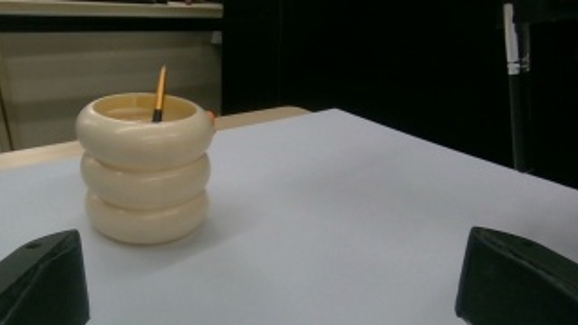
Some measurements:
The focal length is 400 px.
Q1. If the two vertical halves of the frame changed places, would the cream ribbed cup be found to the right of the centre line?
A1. Yes

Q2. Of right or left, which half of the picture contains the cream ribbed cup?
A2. Left

